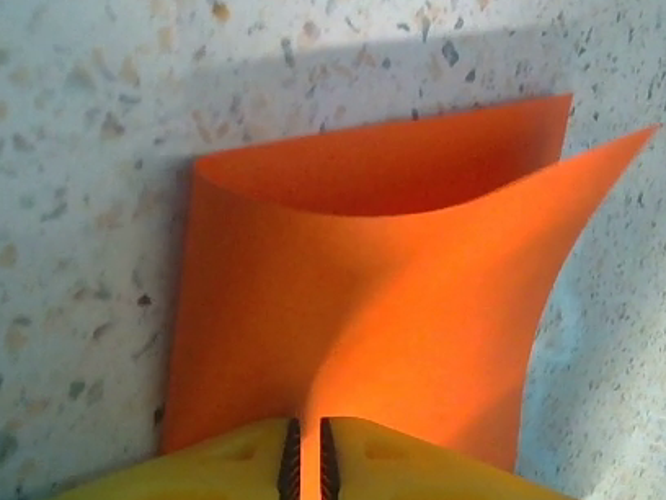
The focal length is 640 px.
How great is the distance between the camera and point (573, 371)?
7.21 inches

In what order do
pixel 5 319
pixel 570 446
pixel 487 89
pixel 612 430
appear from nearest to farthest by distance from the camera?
pixel 5 319 < pixel 487 89 < pixel 570 446 < pixel 612 430

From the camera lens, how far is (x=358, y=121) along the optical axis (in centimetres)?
9.1

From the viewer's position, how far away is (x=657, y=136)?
18.6 centimetres

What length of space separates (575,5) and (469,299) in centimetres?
6.6

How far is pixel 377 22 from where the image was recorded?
0.088 meters

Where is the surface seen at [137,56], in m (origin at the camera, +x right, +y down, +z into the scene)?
(-0.020, -0.020, 0.063)

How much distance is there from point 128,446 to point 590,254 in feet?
0.436

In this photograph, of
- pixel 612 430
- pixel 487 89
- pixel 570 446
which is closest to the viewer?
pixel 487 89

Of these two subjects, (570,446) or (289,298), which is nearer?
(289,298)

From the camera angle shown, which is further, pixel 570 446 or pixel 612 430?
pixel 612 430

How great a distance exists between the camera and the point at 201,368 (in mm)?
79

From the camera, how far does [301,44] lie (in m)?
0.079

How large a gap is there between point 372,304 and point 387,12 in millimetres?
43

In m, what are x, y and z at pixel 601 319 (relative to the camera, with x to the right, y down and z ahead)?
(0.078, 0.020, 0.190)

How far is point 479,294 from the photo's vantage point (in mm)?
117

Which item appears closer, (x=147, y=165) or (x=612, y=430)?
(x=147, y=165)

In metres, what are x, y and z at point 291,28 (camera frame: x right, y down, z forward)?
(-0.005, -0.027, 0.077)

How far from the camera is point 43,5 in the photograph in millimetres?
55

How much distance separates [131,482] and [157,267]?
2.4 centimetres

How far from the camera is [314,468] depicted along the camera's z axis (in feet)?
0.336

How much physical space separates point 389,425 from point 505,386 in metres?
0.036
